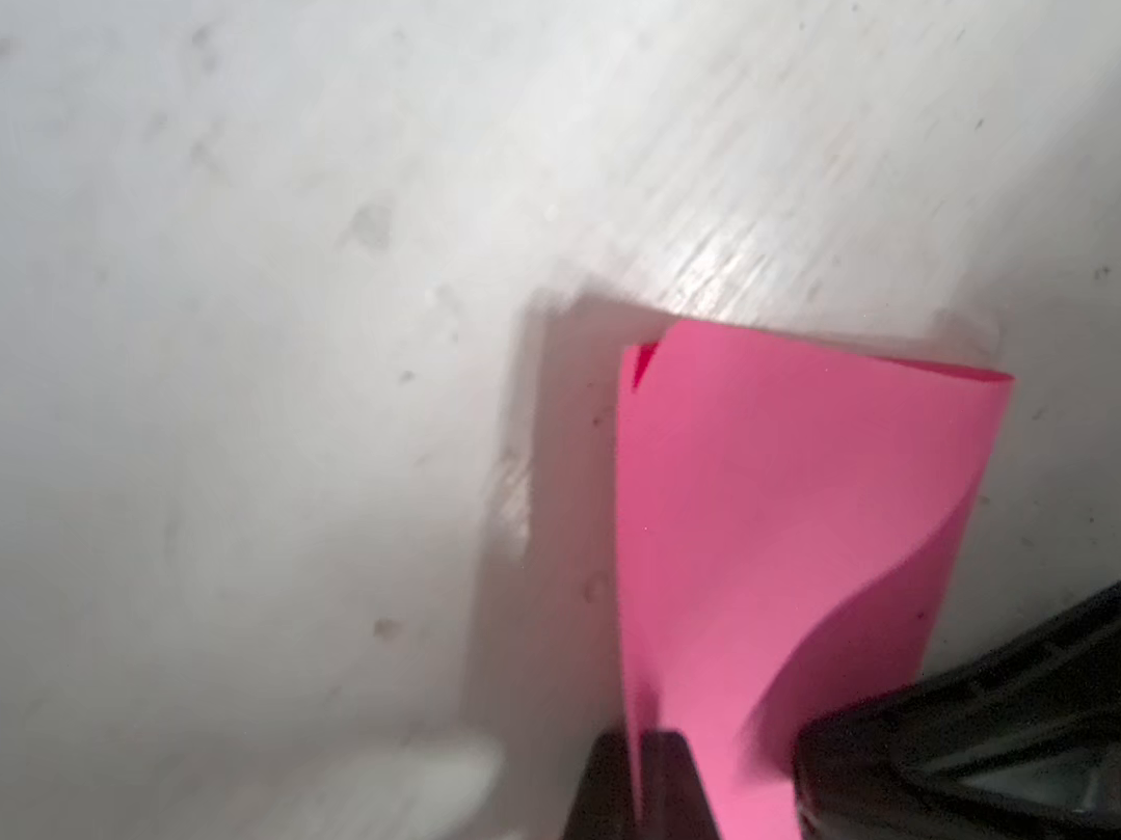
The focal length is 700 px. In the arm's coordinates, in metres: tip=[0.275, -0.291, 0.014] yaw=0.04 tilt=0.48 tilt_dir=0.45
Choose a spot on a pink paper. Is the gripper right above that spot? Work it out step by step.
Pink paper: pixel (799, 459)
Going straight down, the gripper lands at: (640, 749)
Offset right in the picture ≈ 0.023 m
Offset up in the picture ≈ 0.037 m
Picture right, in the arm's axes = (cos(yaw), sin(yaw)) = (cos(0.04), sin(0.04)) = (0.999, 0.040)
Picture up, in the arm's axes = (-sin(yaw), cos(yaw)) = (-0.040, 0.999)
Move = offset right · picture right + offset up · picture up = 0.023 · (0.999, 0.040) + 0.037 · (-0.040, 0.999) = (0.021, 0.038) m
Goal = tip + move = (0.275, -0.291) + (0.021, 0.038) = (0.296, -0.253) m
Length of the move = √(0.021² + 0.038²) = 0.043 m
Lined up (within 0.02 m)? 0.043 ≥ 0.02, so no
